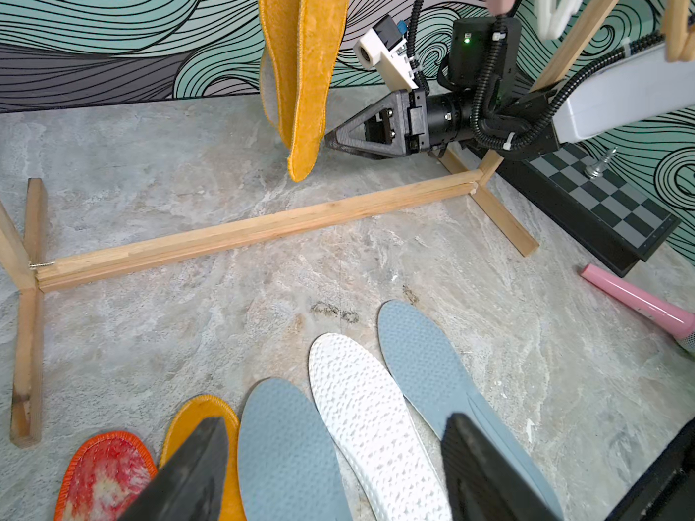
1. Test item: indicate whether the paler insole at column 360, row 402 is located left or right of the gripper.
right
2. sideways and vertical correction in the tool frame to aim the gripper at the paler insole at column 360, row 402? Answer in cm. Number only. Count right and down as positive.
(2.7, 19.1)
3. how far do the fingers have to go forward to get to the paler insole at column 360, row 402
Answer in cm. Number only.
16.0
